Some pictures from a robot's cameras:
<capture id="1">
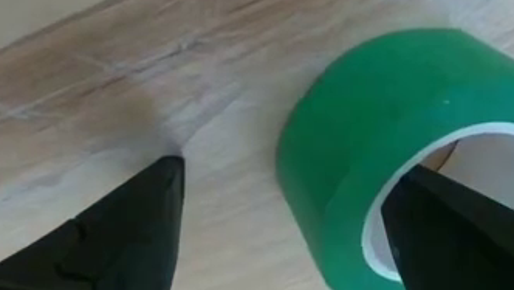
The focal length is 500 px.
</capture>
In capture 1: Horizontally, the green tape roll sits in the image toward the right.
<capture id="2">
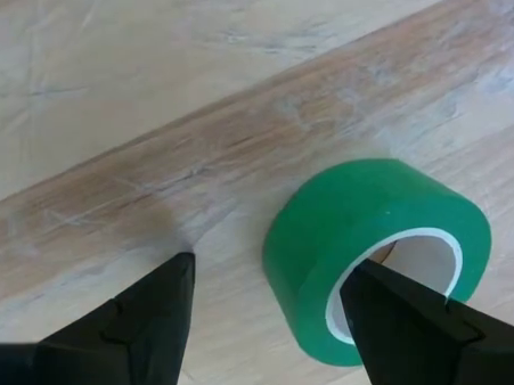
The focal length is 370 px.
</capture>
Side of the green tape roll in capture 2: right.
